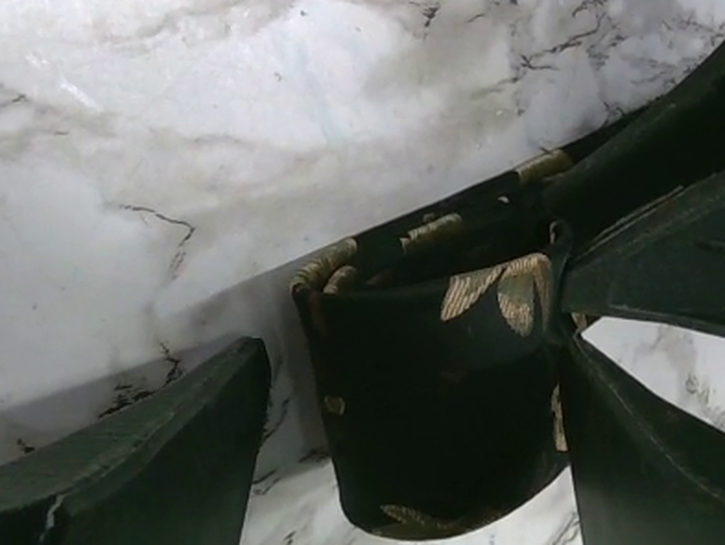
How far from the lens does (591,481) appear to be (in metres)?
0.12

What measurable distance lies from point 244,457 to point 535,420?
0.06 m

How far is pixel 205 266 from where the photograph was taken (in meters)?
0.15

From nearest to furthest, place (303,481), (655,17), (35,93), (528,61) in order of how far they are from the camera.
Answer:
(35,93) < (303,481) < (528,61) < (655,17)

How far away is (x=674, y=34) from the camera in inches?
10.51

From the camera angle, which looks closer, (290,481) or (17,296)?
(17,296)

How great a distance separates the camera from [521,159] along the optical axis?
21.2 cm

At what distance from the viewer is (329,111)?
0.16 metres

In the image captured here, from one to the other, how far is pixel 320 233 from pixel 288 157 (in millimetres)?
19

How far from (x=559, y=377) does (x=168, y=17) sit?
0.341ft

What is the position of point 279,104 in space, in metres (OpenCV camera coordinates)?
(-0.017, -0.035, 0.155)

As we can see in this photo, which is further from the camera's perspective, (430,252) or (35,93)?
(430,252)

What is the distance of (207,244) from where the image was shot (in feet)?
0.48

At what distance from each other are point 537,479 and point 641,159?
9.8cm

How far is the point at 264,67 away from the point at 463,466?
0.295ft

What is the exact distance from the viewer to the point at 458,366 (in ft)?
0.44

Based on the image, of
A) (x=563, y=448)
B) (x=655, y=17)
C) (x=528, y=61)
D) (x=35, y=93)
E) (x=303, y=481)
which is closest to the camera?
(x=35, y=93)

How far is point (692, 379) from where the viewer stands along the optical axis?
1.024ft

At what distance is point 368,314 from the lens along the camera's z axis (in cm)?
13.6

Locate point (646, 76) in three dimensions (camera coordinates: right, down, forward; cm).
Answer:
(10.5, -7.2, 25.6)

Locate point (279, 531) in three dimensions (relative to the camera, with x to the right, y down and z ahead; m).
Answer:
(-0.018, 0.058, 0.167)

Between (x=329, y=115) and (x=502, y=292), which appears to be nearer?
(x=502, y=292)

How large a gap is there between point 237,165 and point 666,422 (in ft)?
0.32
